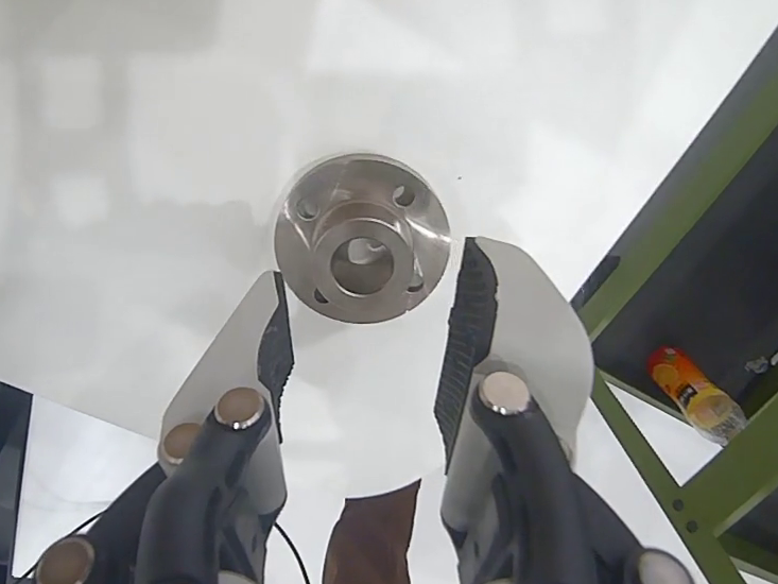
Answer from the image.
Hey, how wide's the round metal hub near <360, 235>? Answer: 54 mm, roughly.
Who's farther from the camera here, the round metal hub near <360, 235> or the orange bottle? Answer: The orange bottle lies farther out.
